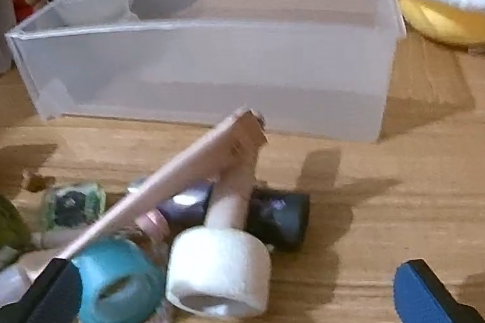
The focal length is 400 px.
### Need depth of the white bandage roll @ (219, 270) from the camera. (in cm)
About 13.4 cm

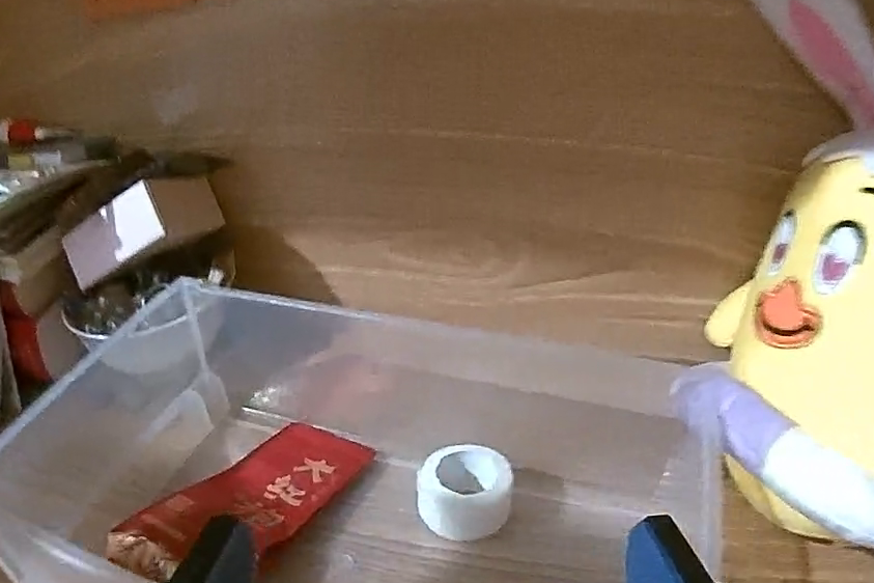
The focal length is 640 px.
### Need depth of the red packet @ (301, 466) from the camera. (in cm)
About 29.8 cm

